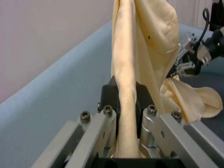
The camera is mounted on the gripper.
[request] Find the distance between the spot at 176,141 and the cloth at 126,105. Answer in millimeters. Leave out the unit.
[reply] 47
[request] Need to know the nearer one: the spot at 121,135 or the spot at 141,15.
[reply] spot at 121,135
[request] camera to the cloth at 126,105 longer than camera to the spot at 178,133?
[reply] Yes
